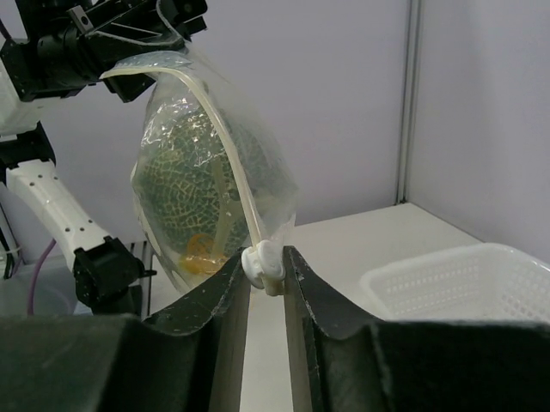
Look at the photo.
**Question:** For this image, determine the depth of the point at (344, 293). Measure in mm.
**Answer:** Roughly 608 mm.

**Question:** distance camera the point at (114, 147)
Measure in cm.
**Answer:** Roughly 75.1 cm.

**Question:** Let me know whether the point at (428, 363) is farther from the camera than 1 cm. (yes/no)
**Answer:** Yes.

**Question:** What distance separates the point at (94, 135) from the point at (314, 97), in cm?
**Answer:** Roughly 52.0 cm.

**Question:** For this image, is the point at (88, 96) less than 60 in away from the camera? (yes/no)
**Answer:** Yes.

